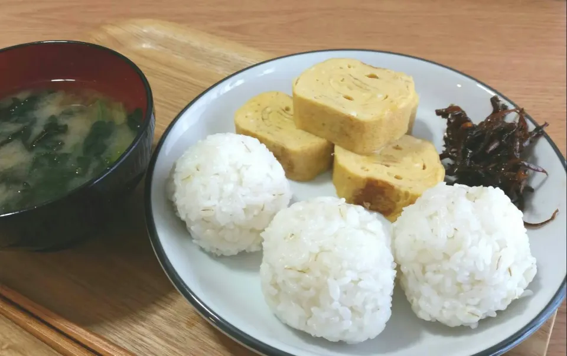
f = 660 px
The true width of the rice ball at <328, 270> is 6.0 cm.
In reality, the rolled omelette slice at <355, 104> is 6.1 cm wide.
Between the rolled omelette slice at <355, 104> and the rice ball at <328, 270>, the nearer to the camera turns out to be the rice ball.
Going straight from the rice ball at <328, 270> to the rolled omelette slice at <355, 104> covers 10.5 cm.
